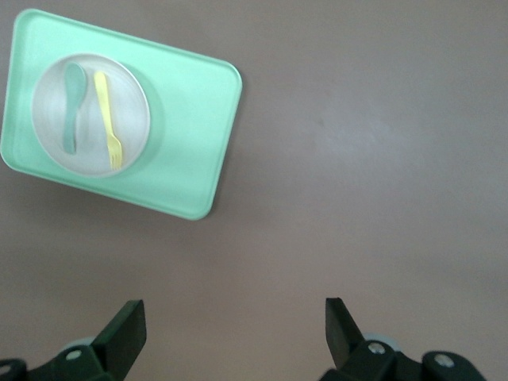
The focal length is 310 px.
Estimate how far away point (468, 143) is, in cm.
49.9
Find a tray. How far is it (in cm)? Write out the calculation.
Position in the image: (191, 89)
Opposite edges: (92, 191), (134, 37)
Apparent span = √((134 − 92)² + (191 − 37)²) = 160 px
Actual span ≈ 27.1 cm
Distance = focal length × actual span ÷ apparent span = 310 × 27.1 ÷ 160 = 52.5 cm
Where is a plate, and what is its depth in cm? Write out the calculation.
Position in the image: (129, 105)
Opposite edges: (90, 54), (90, 175)
Apparent span = 175 − 54 = 121 px
Actual span ≈ 19.7 cm
Distance = focal length × actual span ÷ apparent span = 310 × 19.7 ÷ 121 = 50.5 cm
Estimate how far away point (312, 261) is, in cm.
54.4
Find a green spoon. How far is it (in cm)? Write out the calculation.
Position in the image: (75, 73)
Opposite edges: (73, 153), (76, 63)
Apparent span = √((76 − 73)² + (153 − 63)²) = 90 px
Actual span ≈ 14.7 cm
Distance = focal length × actual span ÷ apparent span = 310 × 14.7 ÷ 90 = 50.6 cm
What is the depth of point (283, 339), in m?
0.570
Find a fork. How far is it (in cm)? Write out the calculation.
Position in the image: (115, 152)
Opposite edges: (99, 71), (118, 168)
Apparent span = √((118 − 99)² + (168 − 71)²) = 99 px
Actual span ≈ 16.1 cm
Distance = focal length × actual span ÷ apparent span = 310 × 16.1 ÷ 99 = 50.4 cm
